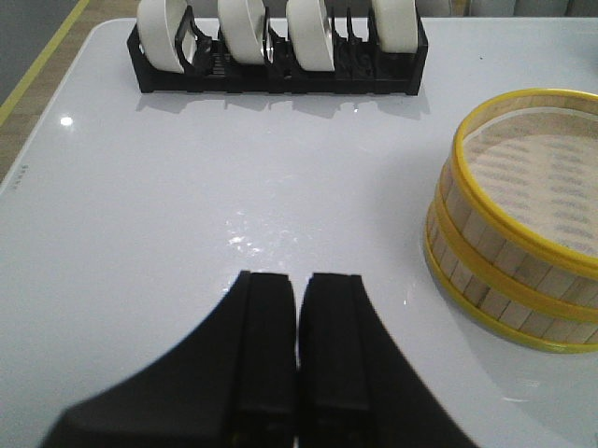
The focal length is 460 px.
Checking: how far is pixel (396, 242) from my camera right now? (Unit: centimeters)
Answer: approximately 49.1 centimeters
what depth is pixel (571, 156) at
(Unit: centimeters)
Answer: approximately 44.6 centimeters
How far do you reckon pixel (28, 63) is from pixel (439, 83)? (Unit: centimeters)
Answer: approximately 211.3 centimeters
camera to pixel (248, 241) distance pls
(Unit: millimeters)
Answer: approximately 492 millimeters
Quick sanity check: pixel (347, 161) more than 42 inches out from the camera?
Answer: no
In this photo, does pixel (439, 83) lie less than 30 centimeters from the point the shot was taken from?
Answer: no
